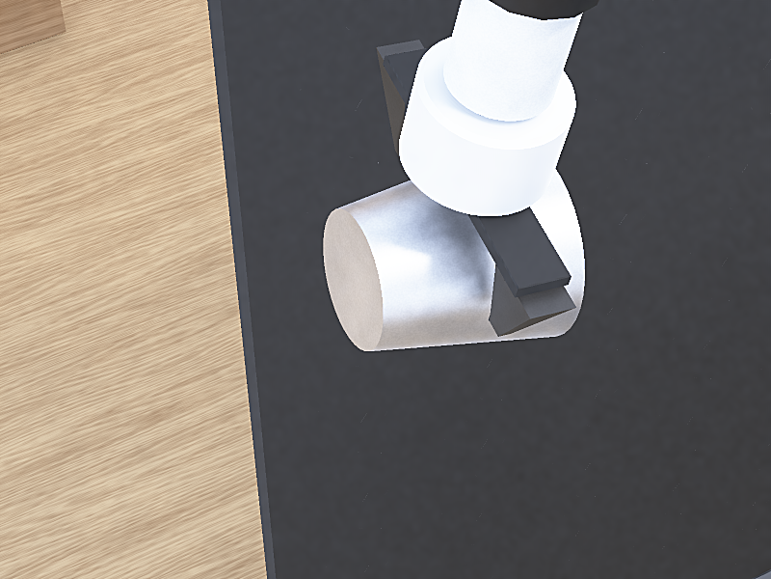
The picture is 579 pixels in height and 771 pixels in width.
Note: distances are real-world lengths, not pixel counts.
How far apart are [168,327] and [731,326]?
866 mm

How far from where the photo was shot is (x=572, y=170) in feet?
4.075

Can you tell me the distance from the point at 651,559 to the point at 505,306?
1.105 m

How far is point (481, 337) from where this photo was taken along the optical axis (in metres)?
0.756

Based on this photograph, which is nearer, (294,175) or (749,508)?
(294,175)

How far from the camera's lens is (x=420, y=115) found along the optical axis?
682 millimetres

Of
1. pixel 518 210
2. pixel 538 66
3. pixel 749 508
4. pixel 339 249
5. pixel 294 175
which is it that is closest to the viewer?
pixel 538 66

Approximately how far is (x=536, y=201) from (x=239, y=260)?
47.2 cm

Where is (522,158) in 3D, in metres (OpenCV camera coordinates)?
(0.051, -0.048, 0.676)

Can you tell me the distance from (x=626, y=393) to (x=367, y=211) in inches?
31.54

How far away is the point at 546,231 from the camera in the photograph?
0.739 metres

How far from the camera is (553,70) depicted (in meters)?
0.659

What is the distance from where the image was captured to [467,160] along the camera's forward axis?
2.220ft

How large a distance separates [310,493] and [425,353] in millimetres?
149

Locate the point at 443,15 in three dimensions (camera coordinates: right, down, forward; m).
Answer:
(0.034, -0.160, 1.069)

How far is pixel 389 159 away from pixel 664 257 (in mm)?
323

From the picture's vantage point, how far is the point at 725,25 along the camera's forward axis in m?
1.210

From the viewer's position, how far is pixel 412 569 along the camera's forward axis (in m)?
1.538

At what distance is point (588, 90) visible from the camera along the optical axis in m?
1.187

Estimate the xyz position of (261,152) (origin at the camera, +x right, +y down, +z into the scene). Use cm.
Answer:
(-7.3, -8.1, 107.7)

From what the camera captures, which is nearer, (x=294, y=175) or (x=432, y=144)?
(x=432, y=144)

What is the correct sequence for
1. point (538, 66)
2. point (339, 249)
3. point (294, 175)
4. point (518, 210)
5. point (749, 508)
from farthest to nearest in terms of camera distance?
point (749, 508), point (294, 175), point (339, 249), point (518, 210), point (538, 66)
